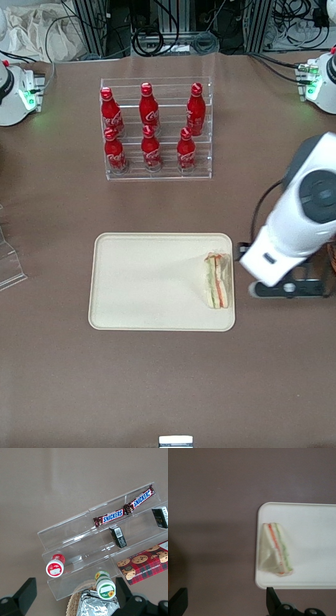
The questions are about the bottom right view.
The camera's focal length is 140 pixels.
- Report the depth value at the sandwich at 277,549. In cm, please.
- 40.4 centimeters
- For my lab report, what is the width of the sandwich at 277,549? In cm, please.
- 8.6 centimeters
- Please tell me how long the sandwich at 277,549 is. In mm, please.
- 168 millimeters
